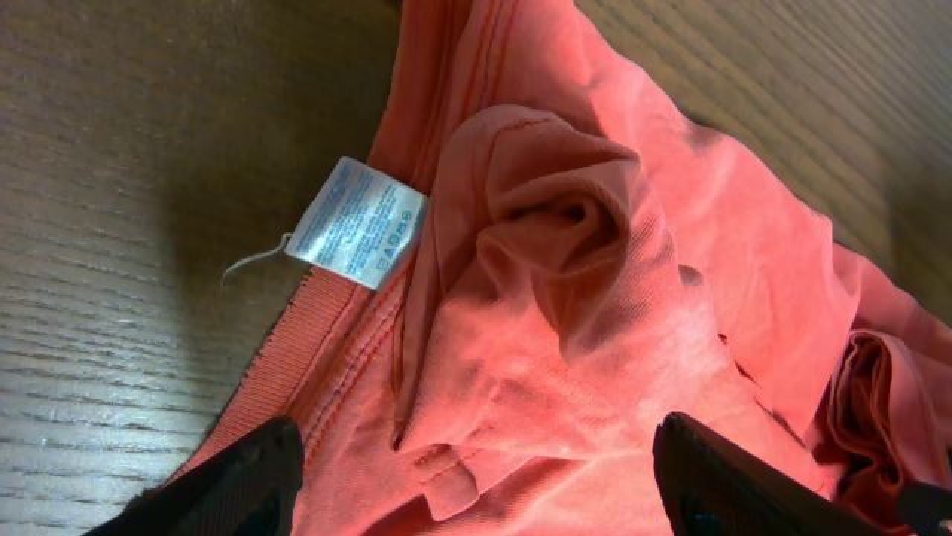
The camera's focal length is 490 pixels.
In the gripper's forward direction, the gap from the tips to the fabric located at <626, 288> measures 4 centimeters.
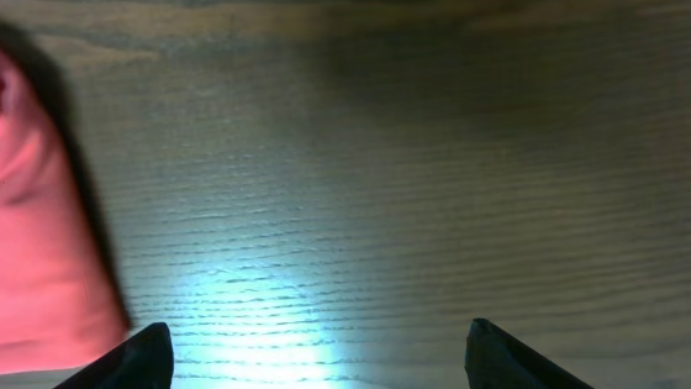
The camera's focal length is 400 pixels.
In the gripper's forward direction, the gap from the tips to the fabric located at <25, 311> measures 8 centimeters.
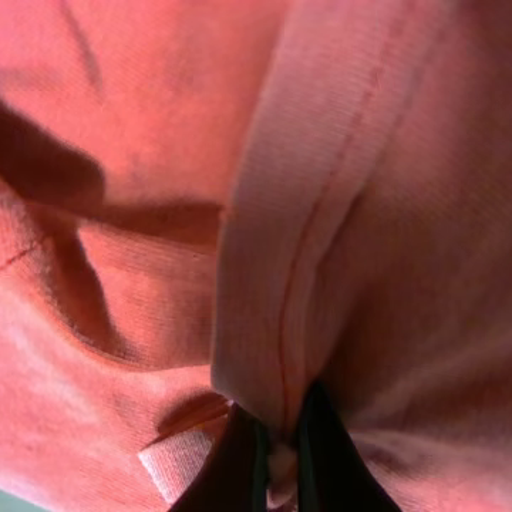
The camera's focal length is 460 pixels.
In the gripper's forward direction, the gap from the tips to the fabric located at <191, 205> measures 1 centimeter.
